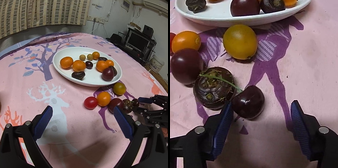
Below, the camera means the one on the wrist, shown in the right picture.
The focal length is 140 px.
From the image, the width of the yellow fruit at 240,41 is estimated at 3.8 centimetres.
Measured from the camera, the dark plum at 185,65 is 11.9 centimetres away.
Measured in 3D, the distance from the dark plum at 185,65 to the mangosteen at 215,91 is 4.0 centimetres.
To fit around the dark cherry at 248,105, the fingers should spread 2.8 centimetres.
